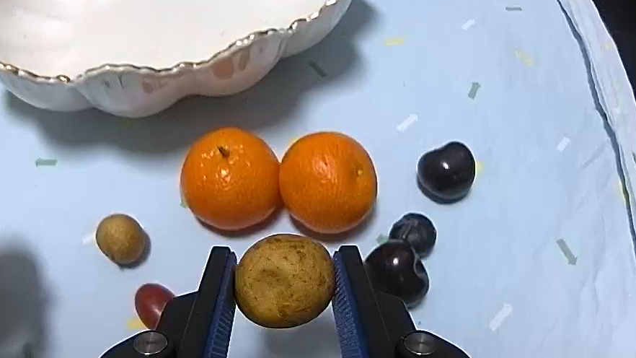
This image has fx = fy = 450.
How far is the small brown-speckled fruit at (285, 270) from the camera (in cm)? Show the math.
True span ~ 2.3 cm
Edge pixels: (285, 234), (285, 328)
Apparent span = 328 - 234 = 94 px
Distance from the camera = focal length * true span / apparent span = 450 * 2.3 / 94 = 11.0 cm
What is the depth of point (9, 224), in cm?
20.4
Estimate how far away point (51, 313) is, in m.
0.174
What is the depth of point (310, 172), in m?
0.181
